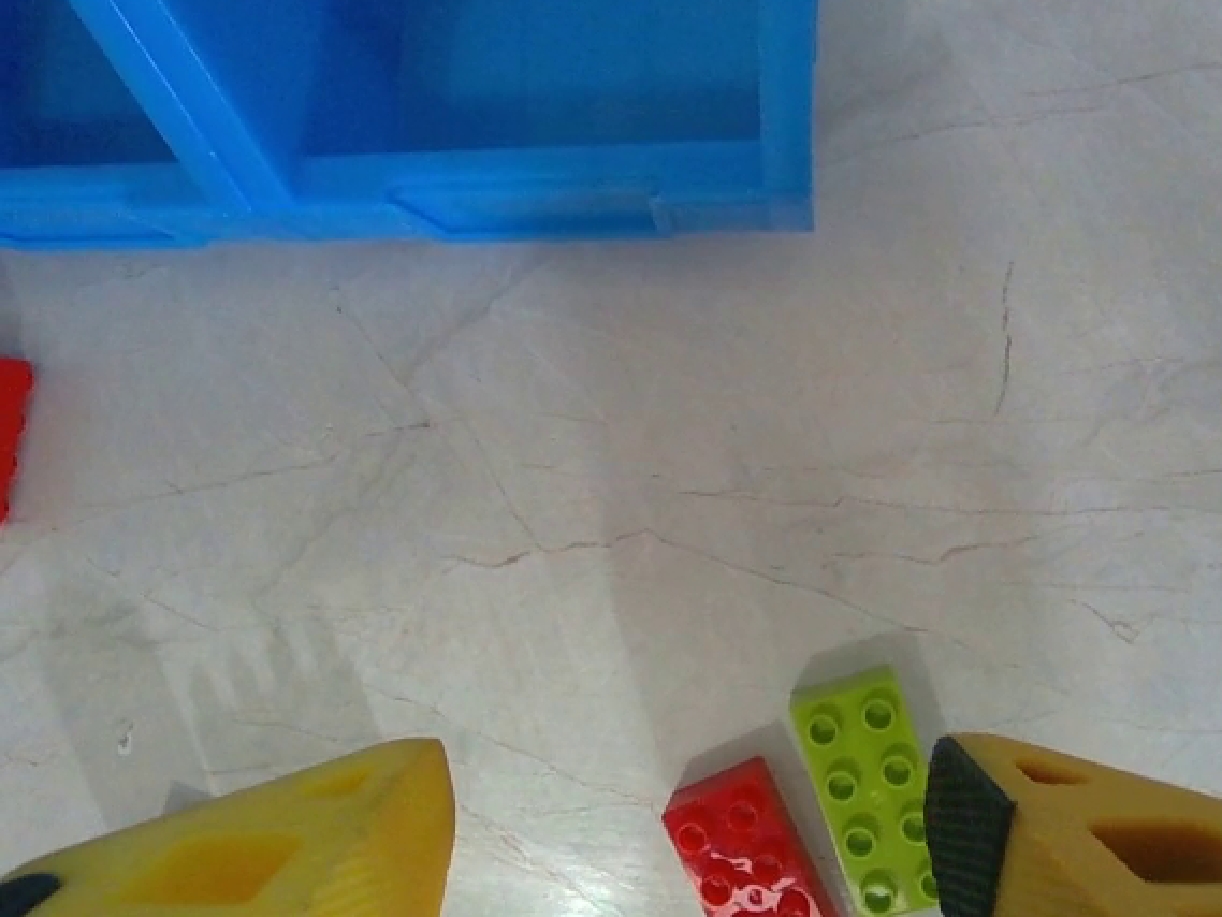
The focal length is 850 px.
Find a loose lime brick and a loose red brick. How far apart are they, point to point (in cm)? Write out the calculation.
Loose lime brick: at (866, 795), depth ≈ 23.6 cm
Loose red brick: at (752, 892), depth ≈ 24.1 cm
Difference in the image plane ≈ 4.3 cm
Depth difference = 24.1 − 23.6 = 0.5 cm
Total distance = √(difference in the image plane² + depth difference²) = √(4.3² + 0.5²) = 4.3 cm
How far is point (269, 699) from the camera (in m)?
0.29
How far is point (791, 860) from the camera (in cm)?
24.0
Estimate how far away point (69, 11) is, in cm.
30.7
